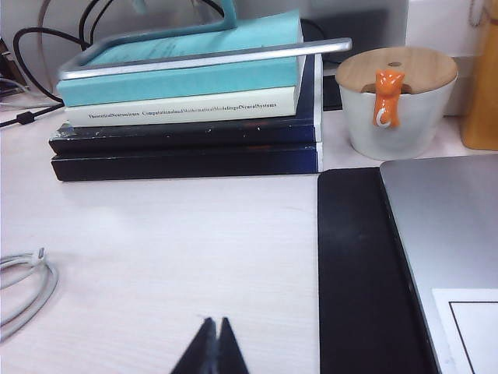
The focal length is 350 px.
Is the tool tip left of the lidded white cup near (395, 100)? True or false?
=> True.
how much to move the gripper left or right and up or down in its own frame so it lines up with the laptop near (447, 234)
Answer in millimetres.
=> 146mm right; 82mm down.
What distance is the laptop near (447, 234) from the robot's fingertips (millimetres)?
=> ~219mm.
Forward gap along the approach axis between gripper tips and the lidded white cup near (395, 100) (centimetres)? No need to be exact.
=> ~23cm.
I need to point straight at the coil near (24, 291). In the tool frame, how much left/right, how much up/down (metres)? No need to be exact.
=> 0.18m left; 0.14m down.
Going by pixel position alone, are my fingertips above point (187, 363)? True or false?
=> True.
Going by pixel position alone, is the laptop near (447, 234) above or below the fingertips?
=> Above.
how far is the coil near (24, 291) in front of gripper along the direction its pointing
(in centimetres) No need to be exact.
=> ~13cm.
